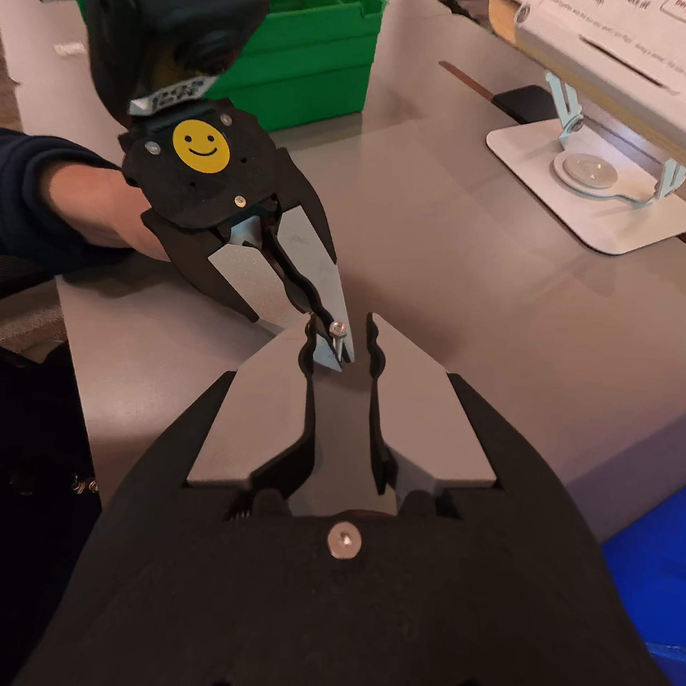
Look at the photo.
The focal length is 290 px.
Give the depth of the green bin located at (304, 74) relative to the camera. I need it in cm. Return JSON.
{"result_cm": 31.8}
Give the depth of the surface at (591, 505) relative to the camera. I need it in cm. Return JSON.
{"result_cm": 19.4}
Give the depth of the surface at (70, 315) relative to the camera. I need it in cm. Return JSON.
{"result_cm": 23.3}
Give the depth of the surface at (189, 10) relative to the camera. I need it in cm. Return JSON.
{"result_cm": 7.5}
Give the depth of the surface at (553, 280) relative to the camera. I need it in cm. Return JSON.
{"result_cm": 28.1}
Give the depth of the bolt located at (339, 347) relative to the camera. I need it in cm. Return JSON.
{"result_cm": 17.9}
